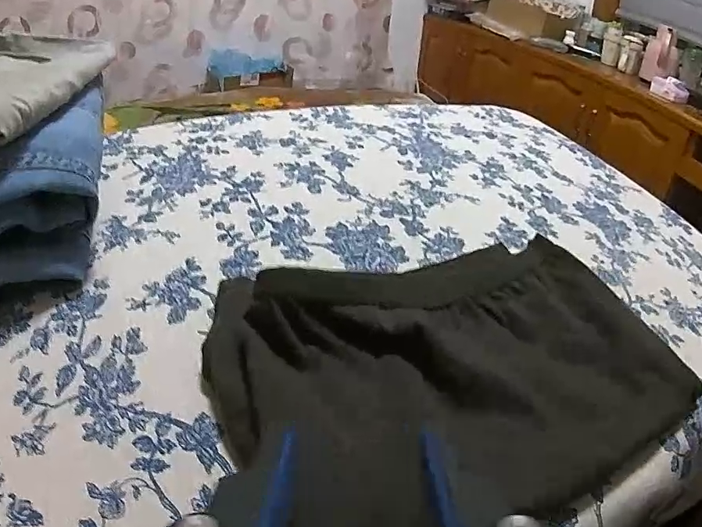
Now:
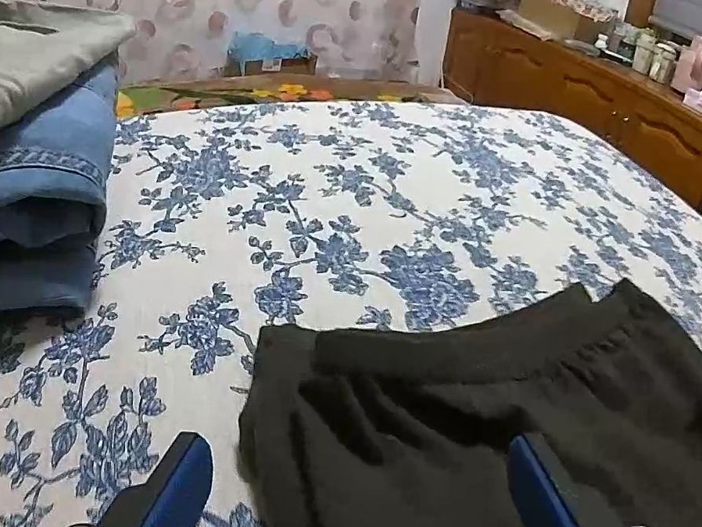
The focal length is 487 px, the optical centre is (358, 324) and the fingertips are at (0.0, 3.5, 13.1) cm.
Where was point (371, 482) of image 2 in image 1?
[298, 382]
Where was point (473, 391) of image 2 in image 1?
[381, 313]
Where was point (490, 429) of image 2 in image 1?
[395, 342]
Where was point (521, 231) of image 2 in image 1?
[455, 206]
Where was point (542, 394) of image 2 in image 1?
[451, 323]
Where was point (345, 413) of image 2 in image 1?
[276, 328]
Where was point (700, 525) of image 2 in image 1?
[617, 440]
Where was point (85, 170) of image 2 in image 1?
[81, 170]
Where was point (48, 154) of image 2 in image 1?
[51, 158]
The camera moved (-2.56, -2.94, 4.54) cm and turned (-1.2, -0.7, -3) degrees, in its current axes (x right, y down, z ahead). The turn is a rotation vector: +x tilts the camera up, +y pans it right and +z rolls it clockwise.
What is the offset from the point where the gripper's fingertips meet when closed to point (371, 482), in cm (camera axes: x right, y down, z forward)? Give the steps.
Match in image 1: (298, 382)
Lens distortion: small
Without the rotation = (298, 382) rotated by (1.2, 0.7, 3) degrees = (301, 369)
Disparity in y = 369 - 482 = -113 px
Pixels from centre = 369 - 324 = 45 px
Depth = (focal length * move down - pixels from centre * move ahead) / disparity = (487 * (-2.94) - 45 * 4.54) / (-113) = (-1431.78 - 204.3) / (-113) = -1636.08 / (-113) = 14.5 cm
Right of the camera = (x - centre x) * depth / focal length = (371 - 358) * 14.5 / 487 = 0.4 cm
Down from the camera = (y - centre y) * depth / focal length = (482 - 324) * 14.5 / 487 = 4.7 cm
Offset = (right, down, depth) - fingertips = (0.4, 4.7, 14.5) - (0.0, 3.5, 13.1) = (0.4, 1.2, 1.4) cm
Between the fingers? maybe
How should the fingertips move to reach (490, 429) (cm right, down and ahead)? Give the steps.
Match in image 1: (395, 342)
Lens distortion: small
Without the rotation = (395, 342) rotated by (1.2, 0.7, 3) degrees = (400, 334)
Disparity in y = 334 - 429 = -95 px
Pixels from centre = 334 - 324 = 10 px
Depth = (focal length * move down - pixels from centre * move ahead) / disparity = (487 * (-2.94) - 10 * 4.54) / (-95) = (-1431.78 - 45.4) / (-95) = -1477.18 / (-95) = 15.5 cm
Right of the camera ~ 4.4 cm
Down from the camera ~ 3.5 cm
Offset = (right, down, depth) - fingertips = (4.4, 3.5, 15.5) - (0.0, 3.5, 13.1) = (4.4, 0.0, 2.4) cm
Between the fingers? no
